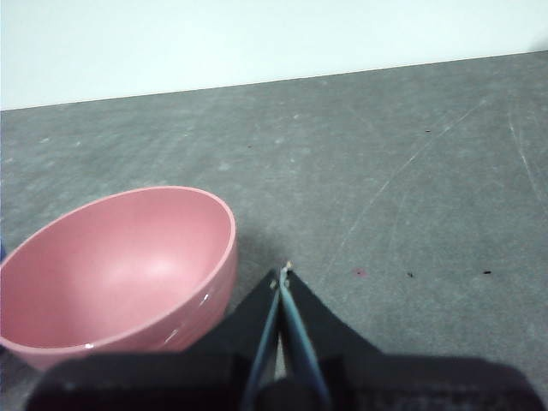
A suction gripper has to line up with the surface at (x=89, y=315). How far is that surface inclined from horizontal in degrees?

About 48°

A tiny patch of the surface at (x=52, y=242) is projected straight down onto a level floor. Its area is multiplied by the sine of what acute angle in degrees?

About 16°

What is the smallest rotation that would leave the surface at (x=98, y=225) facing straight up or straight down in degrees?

About 71°

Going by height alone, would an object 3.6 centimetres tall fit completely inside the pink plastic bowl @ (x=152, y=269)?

Yes

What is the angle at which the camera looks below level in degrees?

About 34°

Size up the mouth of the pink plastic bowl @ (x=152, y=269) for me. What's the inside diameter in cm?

About 14.2 centimetres

